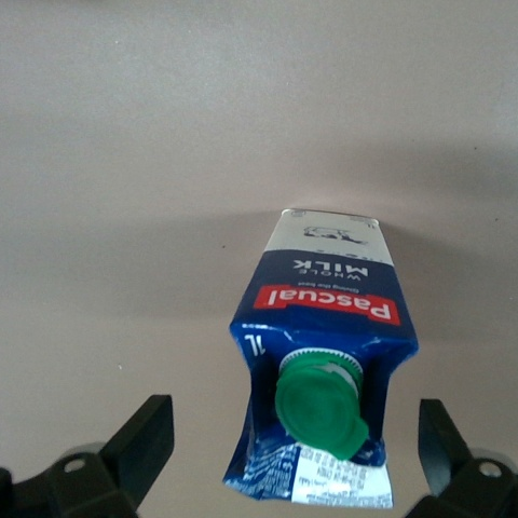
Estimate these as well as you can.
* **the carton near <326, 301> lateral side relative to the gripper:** right
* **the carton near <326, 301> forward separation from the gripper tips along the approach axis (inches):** 0.3
